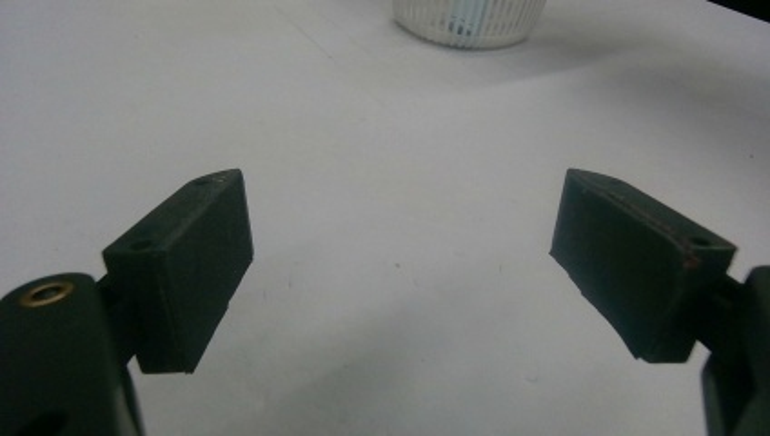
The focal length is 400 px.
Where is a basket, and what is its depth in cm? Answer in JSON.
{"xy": [460, 22], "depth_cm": 29.2}
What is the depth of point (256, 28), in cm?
29.3
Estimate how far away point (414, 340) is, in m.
0.137
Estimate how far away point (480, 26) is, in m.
0.296
